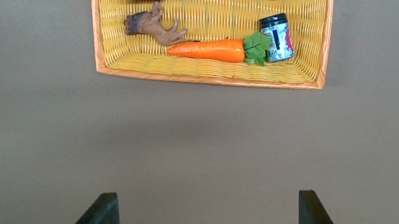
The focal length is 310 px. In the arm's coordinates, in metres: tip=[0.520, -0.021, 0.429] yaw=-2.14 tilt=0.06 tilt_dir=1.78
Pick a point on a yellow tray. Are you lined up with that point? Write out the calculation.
Yellow tray: pixel (212, 62)
Spot straight below the gripper: (230, 85)
Offset right in the image ≈ -0.033 m
Offset up in the image ≈ 0.036 m
Image right, in the arm's axes = (cos(yaw), sin(yaw)) = (cos(-2.14), sin(-2.14)) = (-0.539, -0.842)
Image up, in the arm's axes = (-sin(yaw), cos(yaw)) = (0.842, -0.539)
Move = offset right × image right + offset up × image up = -0.033 × (-0.539, -0.842) + 0.036 × (0.842, -0.539) = (0.048, 0.008) m
Target = tip + move = (0.520, -0.021) + (0.048, 0.008) = (0.568, -0.013) m
Distance to move = √(0.048² + 0.008²) = 0.049 m
Lined up (within 0.02 m)? 0.049 ≥ 0.02, so no
